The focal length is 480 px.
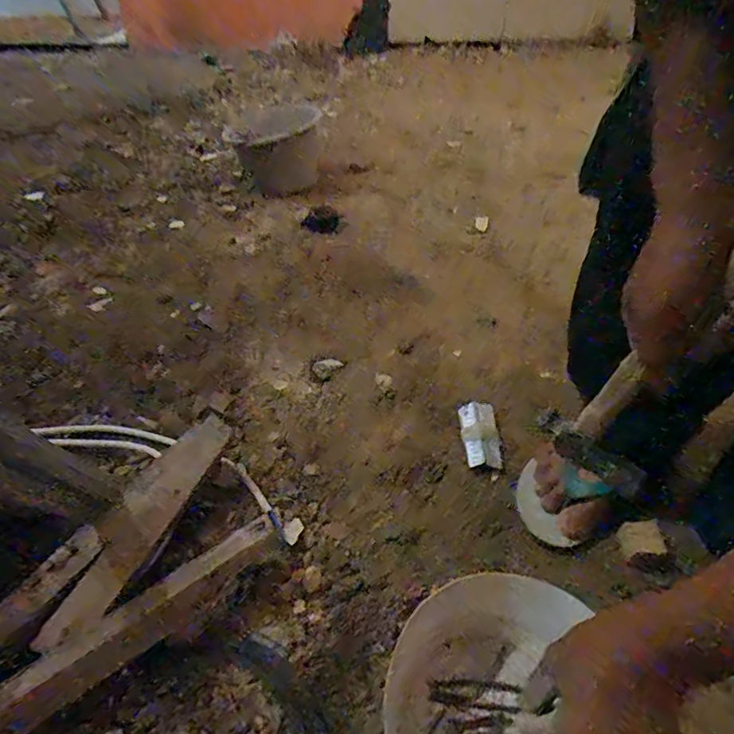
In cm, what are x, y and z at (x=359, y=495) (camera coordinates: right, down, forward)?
(-1.0, 17.1, 64.4)

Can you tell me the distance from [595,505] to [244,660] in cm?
43.7

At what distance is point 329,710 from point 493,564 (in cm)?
23.4

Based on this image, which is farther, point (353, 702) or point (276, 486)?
point (276, 486)

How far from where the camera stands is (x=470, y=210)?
854 millimetres

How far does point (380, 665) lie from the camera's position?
49.5 centimetres

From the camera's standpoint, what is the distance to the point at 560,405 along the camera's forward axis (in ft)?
2.22

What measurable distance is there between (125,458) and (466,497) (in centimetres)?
47.2

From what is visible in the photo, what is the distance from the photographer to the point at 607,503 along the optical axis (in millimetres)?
585

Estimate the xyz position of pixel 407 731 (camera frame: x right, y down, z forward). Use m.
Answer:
(0.038, 0.334, 0.443)

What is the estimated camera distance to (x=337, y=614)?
533 mm

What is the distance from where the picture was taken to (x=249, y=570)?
54.6 cm

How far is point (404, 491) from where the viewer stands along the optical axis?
0.65m

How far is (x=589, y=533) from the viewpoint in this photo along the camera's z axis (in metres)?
0.57

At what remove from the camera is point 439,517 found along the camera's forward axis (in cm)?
61.6

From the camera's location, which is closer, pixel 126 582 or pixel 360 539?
pixel 126 582

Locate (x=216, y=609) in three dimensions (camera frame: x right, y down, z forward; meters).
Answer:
(-0.162, 0.261, 0.520)

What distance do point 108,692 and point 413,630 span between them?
0.31 m

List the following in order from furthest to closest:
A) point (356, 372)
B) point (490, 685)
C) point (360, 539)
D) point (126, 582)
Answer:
point (356, 372)
point (360, 539)
point (126, 582)
point (490, 685)

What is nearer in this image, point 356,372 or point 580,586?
point 580,586

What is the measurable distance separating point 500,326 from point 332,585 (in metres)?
0.50

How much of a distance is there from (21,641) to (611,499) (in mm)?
654

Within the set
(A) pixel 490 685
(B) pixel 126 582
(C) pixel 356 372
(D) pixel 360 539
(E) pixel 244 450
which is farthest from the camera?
(C) pixel 356 372
